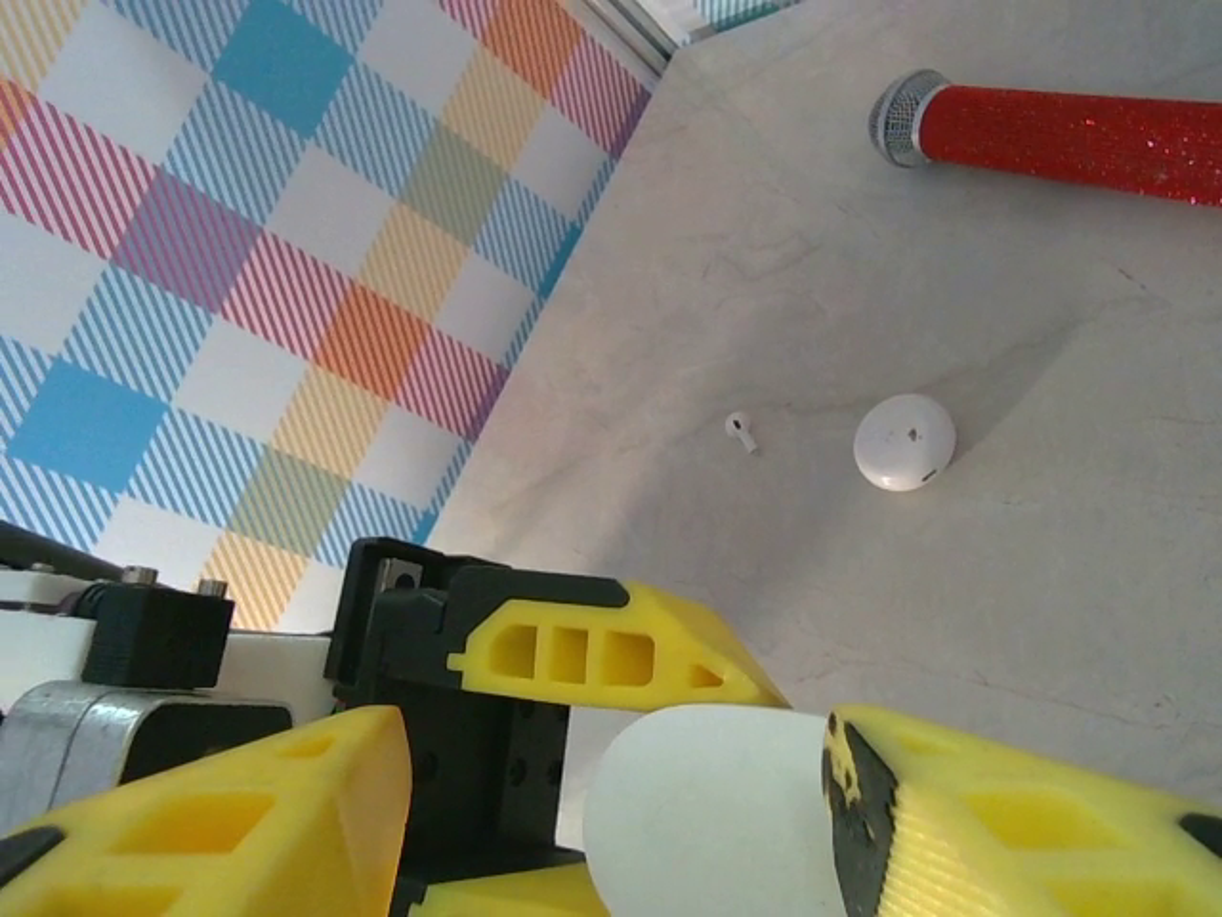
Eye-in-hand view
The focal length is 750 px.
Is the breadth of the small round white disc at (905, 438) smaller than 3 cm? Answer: No
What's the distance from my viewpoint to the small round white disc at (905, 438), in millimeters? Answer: 360 mm
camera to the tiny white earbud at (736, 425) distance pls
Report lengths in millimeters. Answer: 468 mm
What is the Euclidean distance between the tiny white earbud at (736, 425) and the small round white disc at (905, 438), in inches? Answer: 4.9 in
